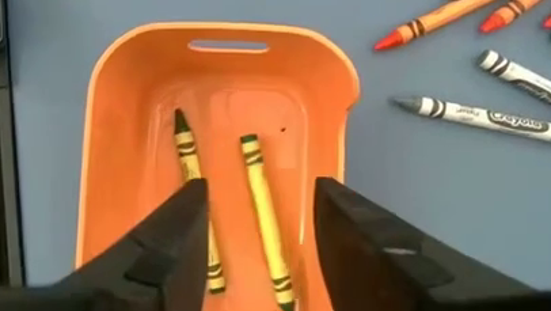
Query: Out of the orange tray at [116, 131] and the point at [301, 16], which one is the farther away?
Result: point at [301, 16]
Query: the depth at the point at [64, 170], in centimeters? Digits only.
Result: 22.3
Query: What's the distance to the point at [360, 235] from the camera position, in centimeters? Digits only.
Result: 8.2
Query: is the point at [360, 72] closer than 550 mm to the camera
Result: yes
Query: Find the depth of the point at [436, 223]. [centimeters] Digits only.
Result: 23.0
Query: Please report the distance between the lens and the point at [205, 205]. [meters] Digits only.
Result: 0.094
